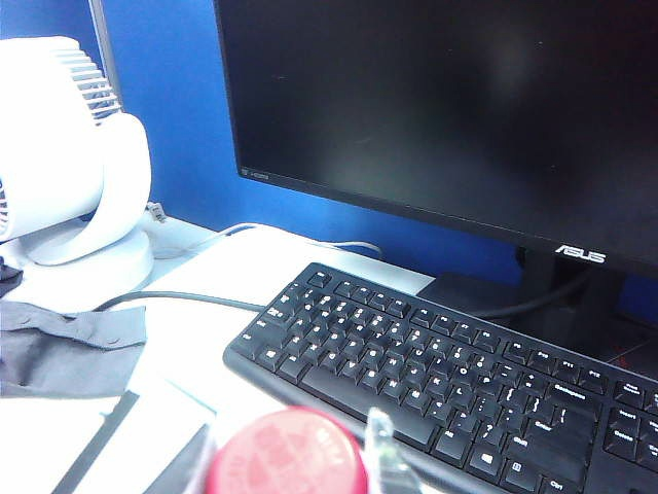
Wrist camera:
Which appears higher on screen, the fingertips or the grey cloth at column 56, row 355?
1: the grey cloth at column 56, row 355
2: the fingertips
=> 1
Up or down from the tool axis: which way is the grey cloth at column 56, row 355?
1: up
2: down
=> 2
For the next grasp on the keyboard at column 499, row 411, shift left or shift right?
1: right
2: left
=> 1
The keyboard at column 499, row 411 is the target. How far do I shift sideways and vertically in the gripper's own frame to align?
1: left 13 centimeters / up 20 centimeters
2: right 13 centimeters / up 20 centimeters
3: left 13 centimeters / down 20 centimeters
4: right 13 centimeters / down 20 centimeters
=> 4
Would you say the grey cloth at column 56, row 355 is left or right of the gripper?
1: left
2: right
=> 1
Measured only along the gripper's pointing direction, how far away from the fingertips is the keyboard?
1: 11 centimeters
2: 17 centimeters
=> 2
